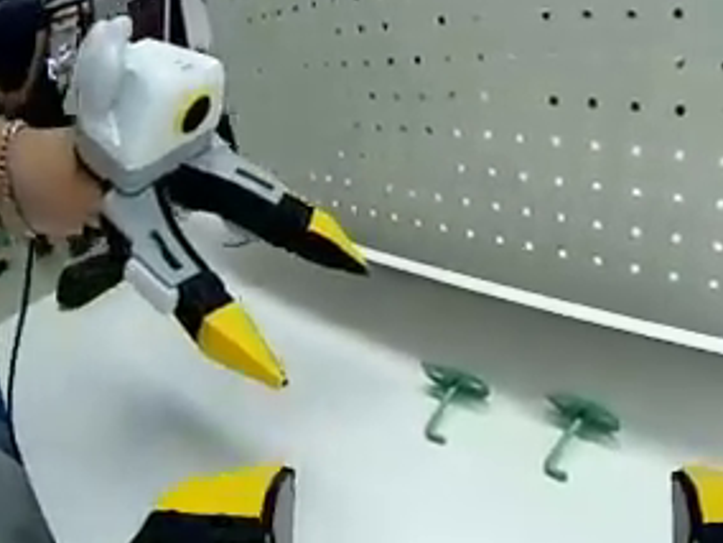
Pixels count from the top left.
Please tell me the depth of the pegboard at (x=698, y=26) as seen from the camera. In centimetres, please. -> around 20.6 cm
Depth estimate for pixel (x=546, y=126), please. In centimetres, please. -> around 30.2 cm
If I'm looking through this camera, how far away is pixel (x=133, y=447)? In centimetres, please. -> around 33.8 cm
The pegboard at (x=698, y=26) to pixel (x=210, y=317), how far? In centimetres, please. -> around 28.0 cm
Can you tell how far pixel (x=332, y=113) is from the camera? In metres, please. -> around 0.443 m
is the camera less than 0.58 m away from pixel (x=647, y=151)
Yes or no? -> yes
